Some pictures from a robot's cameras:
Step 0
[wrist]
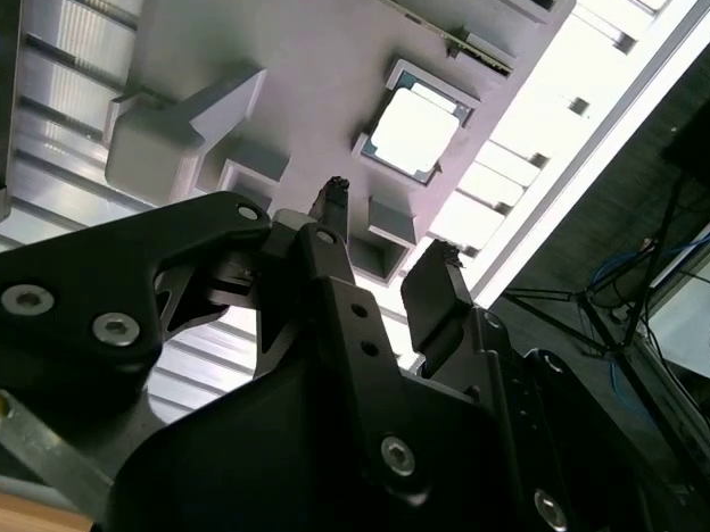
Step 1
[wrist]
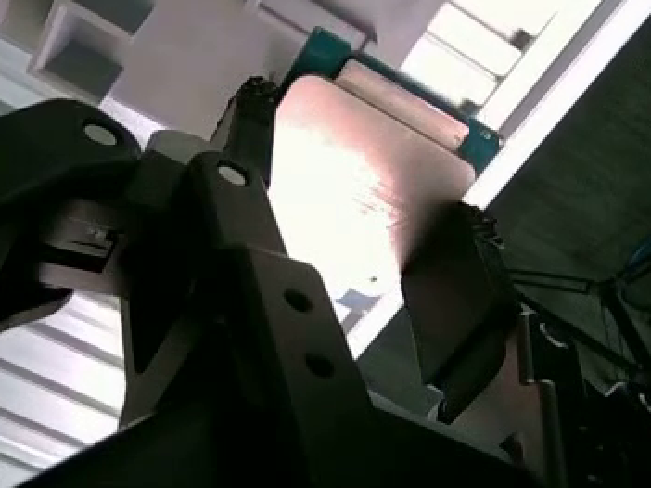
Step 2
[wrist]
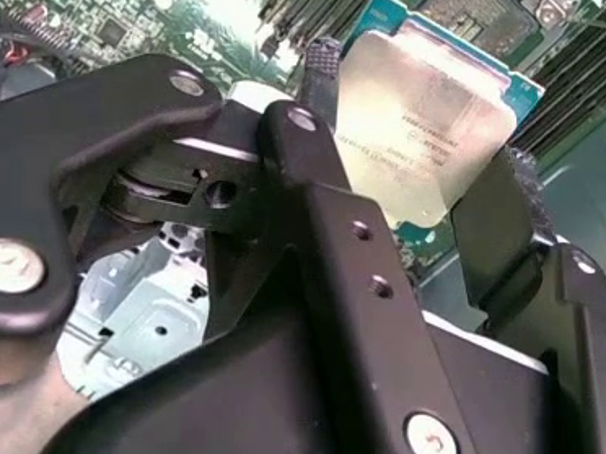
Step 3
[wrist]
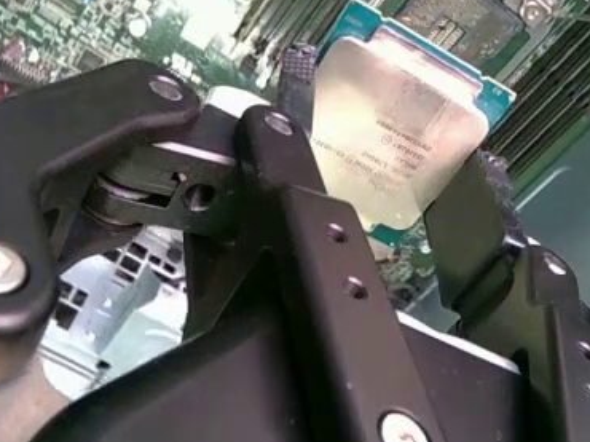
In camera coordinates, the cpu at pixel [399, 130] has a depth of 144 mm.
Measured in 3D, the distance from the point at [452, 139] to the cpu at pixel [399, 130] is 13 mm.
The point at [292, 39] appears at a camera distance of 295 mm.
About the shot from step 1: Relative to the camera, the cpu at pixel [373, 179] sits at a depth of 147 mm.
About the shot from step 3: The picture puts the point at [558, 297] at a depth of 108 mm.
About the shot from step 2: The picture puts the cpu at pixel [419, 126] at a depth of 143 mm.
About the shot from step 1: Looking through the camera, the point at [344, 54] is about 137 mm away.
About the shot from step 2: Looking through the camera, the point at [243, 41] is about 321 mm away.
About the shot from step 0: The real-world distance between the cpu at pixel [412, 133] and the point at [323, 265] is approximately 193 mm.
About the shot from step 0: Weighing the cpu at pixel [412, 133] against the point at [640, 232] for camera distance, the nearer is the cpu at pixel [412, 133].
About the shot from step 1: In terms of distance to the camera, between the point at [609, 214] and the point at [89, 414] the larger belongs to the point at [609, 214].
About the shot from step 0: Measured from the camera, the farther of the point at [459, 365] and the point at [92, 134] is the point at [92, 134].
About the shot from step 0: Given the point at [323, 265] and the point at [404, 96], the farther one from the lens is the point at [404, 96].
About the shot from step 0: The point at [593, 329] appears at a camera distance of 1202 mm.
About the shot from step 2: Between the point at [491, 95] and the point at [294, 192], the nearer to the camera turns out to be the point at [294, 192].
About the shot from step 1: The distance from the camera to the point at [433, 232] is 155 mm.
